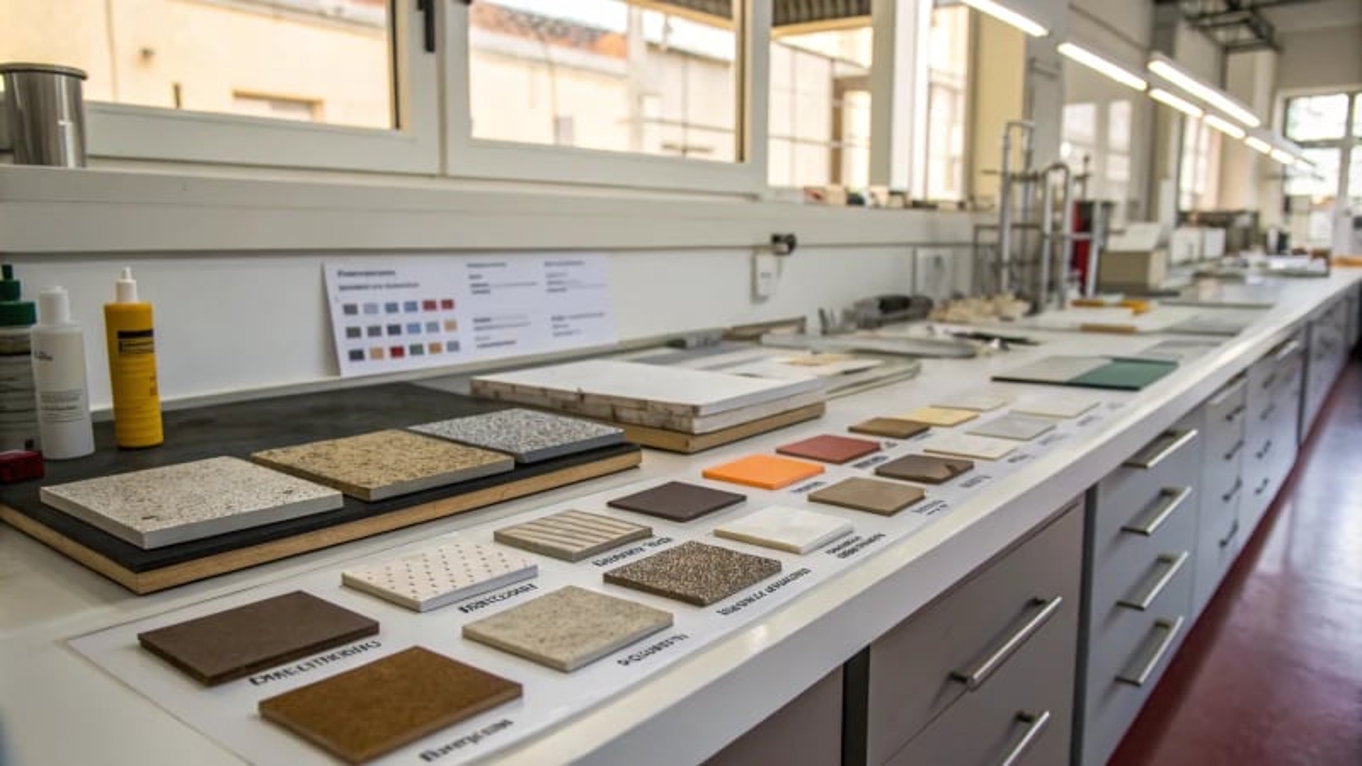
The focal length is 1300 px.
delta depth the beige tile sample located at (383, 463) vs the brown tile sample located at (256, 637) in mm? Number only.
241
What's the z-distance of the metal drawer handle located at (1008, 644) from the camera in mm? Number only.
1026
how far apart the metal drawer handle located at (1008, 644) and the beige tile sample located at (383, 463)
(Unit: mm) Number only.
504
the square tile sample located at (188, 499) further from lens than the color chart poster
True or false?
false
Let me check the distance from the color chart poster located at (463, 308) to the brown tile sample located at (256, 637). (Unit: mm) Number only.
728
How far does the camera sit from the spot at pixel (220, 157) in mm? Number only.
1219
